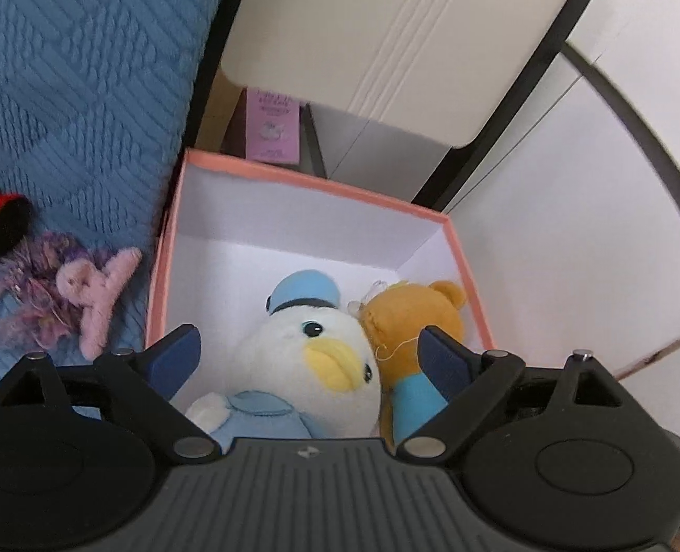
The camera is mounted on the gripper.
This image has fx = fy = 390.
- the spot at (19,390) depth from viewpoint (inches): 2.8
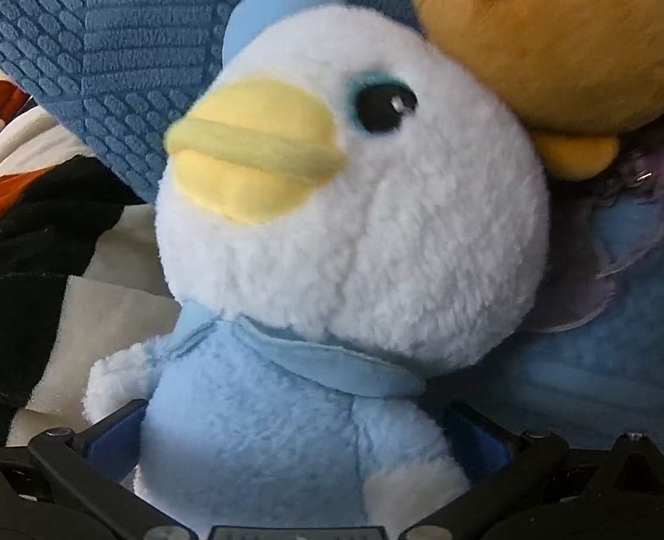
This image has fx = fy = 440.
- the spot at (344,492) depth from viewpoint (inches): 4.0
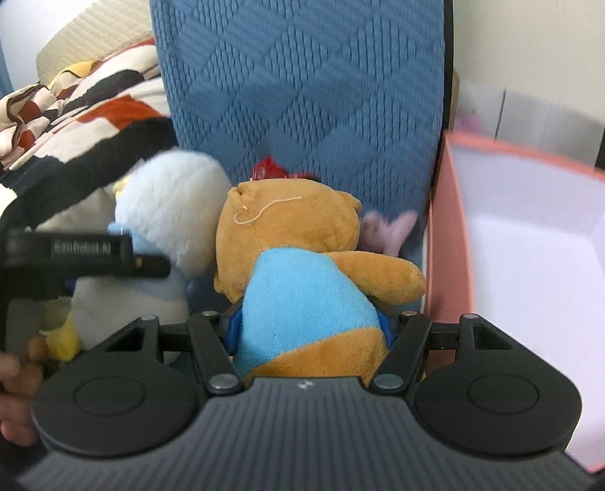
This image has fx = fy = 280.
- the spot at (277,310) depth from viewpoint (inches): 3.9
